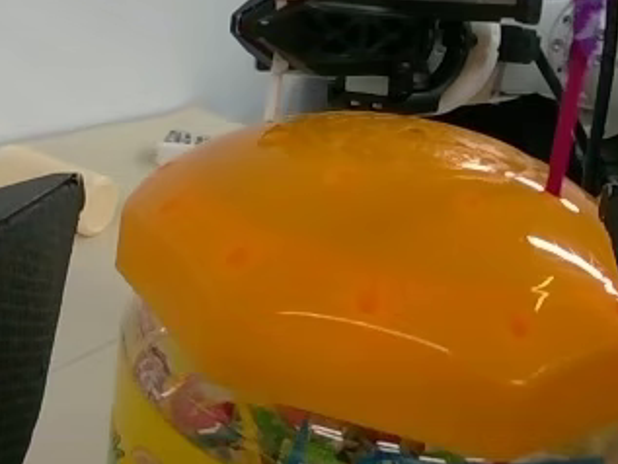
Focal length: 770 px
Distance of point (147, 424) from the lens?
16.4 cm
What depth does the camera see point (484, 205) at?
16.3 cm
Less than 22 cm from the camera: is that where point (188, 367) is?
yes
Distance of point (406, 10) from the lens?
26.3 cm
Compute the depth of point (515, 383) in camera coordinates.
13.7 cm
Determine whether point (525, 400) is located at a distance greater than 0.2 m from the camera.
no
